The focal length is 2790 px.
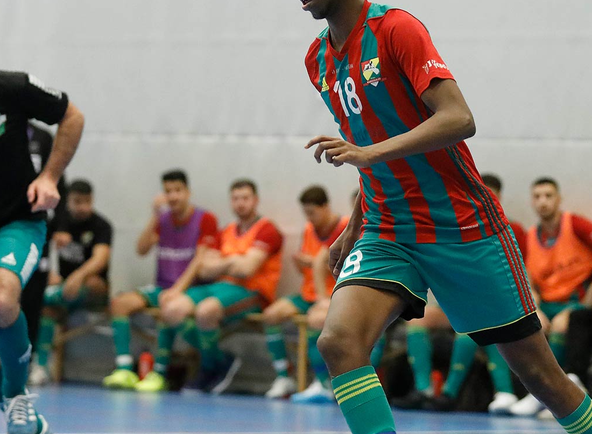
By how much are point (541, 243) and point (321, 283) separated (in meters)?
2.18

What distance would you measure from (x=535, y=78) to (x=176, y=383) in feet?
16.4

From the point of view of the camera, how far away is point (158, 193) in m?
29.5

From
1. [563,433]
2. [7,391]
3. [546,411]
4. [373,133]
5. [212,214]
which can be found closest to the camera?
[373,133]

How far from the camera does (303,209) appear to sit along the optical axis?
2669cm

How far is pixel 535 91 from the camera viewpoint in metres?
26.0

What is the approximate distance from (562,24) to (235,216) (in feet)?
14.9

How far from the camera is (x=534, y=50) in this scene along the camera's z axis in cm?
2609

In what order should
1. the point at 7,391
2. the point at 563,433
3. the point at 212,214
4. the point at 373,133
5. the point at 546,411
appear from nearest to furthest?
the point at 373,133
the point at 7,391
the point at 563,433
the point at 546,411
the point at 212,214

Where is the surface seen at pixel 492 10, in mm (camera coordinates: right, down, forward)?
(1856, -1956, 26463)

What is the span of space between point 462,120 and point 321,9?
817 mm

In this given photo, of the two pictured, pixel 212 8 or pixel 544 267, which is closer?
pixel 544 267

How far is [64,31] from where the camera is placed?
30585 millimetres

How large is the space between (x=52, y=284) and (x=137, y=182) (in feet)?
5.34

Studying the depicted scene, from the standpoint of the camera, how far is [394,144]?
26.9 ft

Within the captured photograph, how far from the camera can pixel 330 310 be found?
848cm

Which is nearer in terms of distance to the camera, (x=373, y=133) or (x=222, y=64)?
(x=373, y=133)

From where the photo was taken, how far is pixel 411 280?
8722mm

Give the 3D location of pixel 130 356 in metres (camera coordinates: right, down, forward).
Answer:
(-1.71, 1.44, 28.83)

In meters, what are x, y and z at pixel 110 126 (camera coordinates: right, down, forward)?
(-2.00, -0.98, 30.11)

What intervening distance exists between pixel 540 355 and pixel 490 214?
52cm

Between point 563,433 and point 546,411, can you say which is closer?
point 563,433

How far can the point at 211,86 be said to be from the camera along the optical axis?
29114mm
